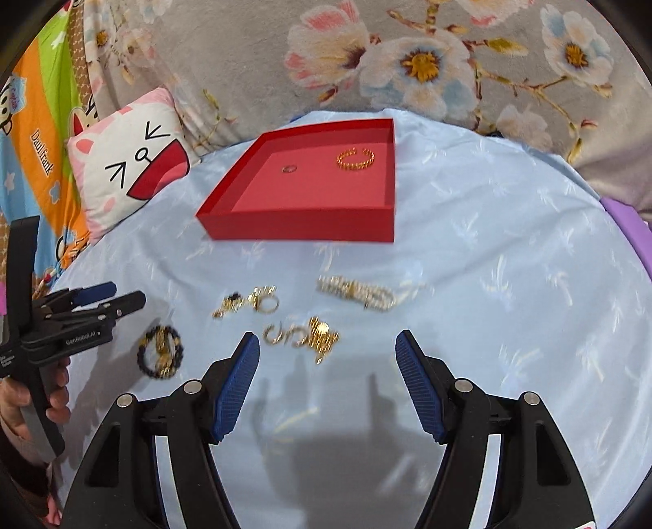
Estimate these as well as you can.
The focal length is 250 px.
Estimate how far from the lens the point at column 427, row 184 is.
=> 31.3 centimetres
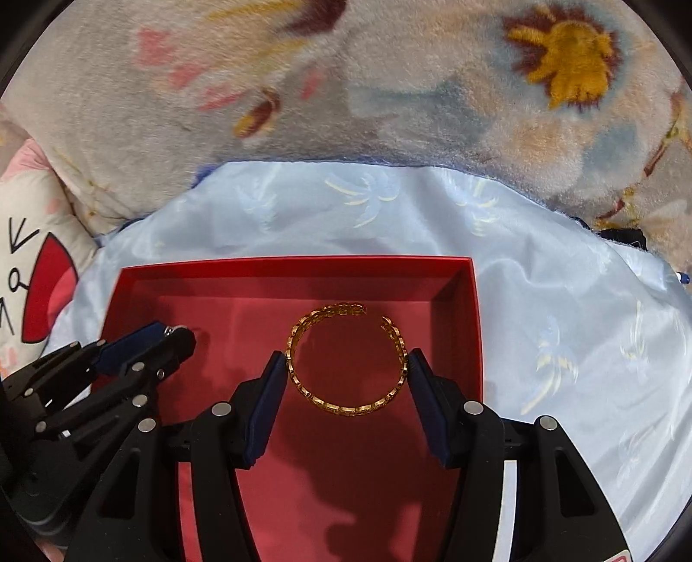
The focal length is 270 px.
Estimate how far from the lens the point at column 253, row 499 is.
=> 12.1 centimetres
